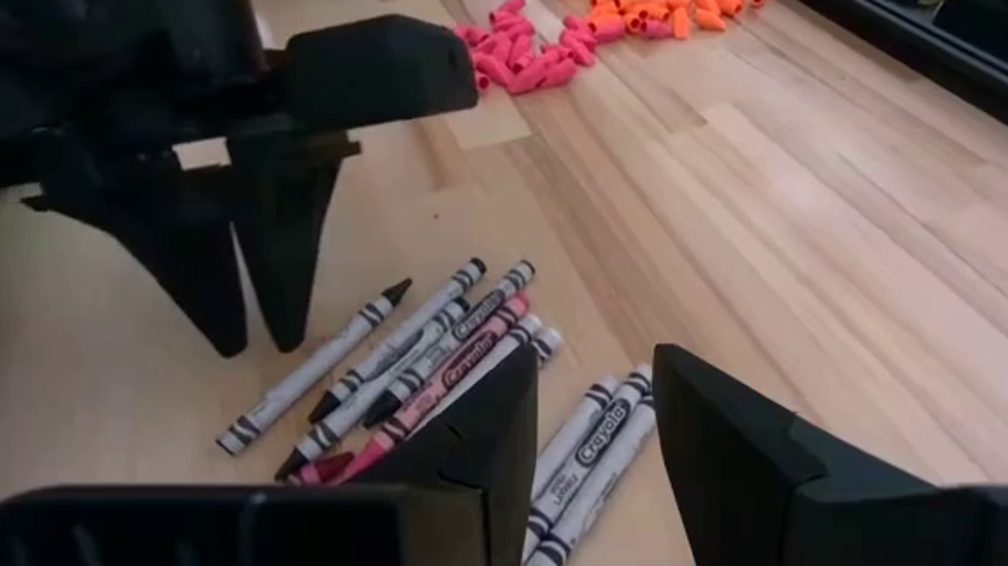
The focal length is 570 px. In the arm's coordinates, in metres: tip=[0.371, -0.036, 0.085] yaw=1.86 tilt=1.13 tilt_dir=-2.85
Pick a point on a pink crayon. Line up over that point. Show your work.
Pink crayon: pixel (465, 354)
Where the gripper would land: (587, 532)
Gap right in the image: about -0.043 m
Gap up in the image: about 0.063 m
Image right, in the arm's axes = (cos(yaw), sin(yaw)) = (cos(1.86), sin(1.86)) = (-0.285, 0.958)
Image up, in the arm's axes = (-sin(yaw), cos(yaw)) = (-0.958, -0.285)
Move = gap right * image right + gap up * image up = -0.043 * (-0.285, 0.958) + 0.063 * (-0.958, -0.285) = (-0.048, -0.059) m
Target = tip + move = (0.371, -0.036) + (-0.048, -0.059) = (0.323, -0.095) m
Distance to move = sqrt((-0.048)^2 + (-0.059)^2) = 0.076 m
Already lined up (within 0.02 m)? 0.076 >= 0.02, so no
